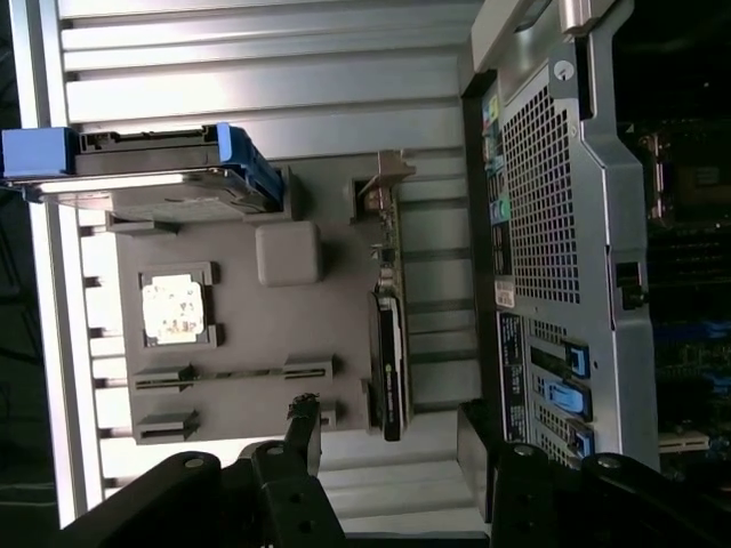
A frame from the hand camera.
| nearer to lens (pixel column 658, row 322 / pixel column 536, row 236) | pixel column 536, row 236 |
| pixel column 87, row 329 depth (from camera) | 13.6 inches |
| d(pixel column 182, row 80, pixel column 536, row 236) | 11.2 inches |
